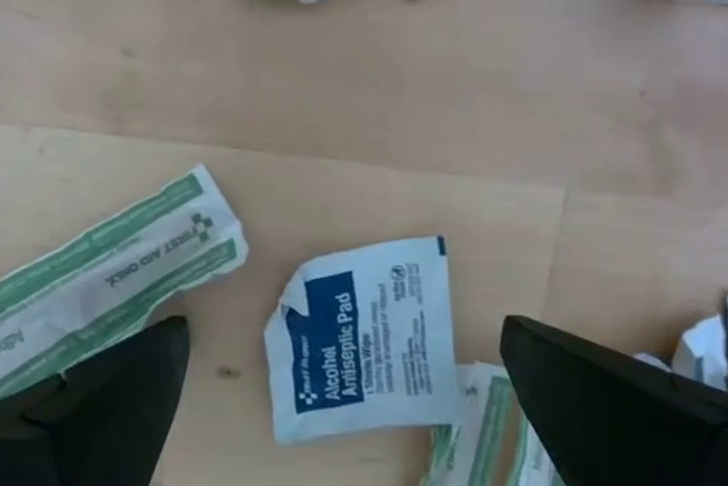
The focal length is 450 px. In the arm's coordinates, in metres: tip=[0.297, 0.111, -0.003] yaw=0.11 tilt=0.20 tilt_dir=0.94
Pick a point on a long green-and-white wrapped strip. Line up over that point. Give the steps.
Long green-and-white wrapped strip: pixel (64, 311)
Where the gripper would land: (340, 326)
Offset right in the picture ≈ -0.065 m
Offset up in the picture ≈ 0.007 m
Picture right, in the arm's axes = (cos(yaw), sin(yaw)) = (cos(0.11), sin(0.11)) = (0.994, 0.110)
Picture up, in the arm's axes = (-sin(yaw), cos(yaw)) = (-0.110, 0.994)
Move = offset right · picture right + offset up · picture up = -0.065 · (0.994, 0.110) + 0.007 · (-0.110, 0.994) = (-0.065, 0.000) m
Goal = tip + move = (0.297, 0.111) + (-0.065, 0.000) = (0.232, 0.111) m
Length of the move = √((-0.065)² + 0.000²) = 0.065 m
Lined up already (within 0.02 m)? 0.065 ≥ 0.02, so no
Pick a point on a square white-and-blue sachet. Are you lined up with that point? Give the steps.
Square white-and-blue sachet: pixel (366, 338)
Where the gripper would land: (340, 326)
Offset right in the picture ≈ 0.007 m
Offset up in the picture ≈ -0.004 m
Picture right, in the arm's axes = (cos(yaw), sin(yaw)) = (cos(0.11), sin(0.11)) = (0.994, 0.110)
Picture up, in the arm's axes = (-sin(yaw), cos(yaw)) = (-0.110, 0.994)
Move = offset right · picture right + offset up · picture up = 0.007 · (0.994, 0.110) + (-0.004) · (-0.110, 0.994) = (0.007, -0.003) m
Goal = tip + move = (0.297, 0.111) + (0.007, -0.003) = (0.304, 0.108) m
Length of the move = √(0.007² + (-0.003)²) = 0.008 m
Lined up (within 0.02 m)? 0.008 < 0.02, so yes
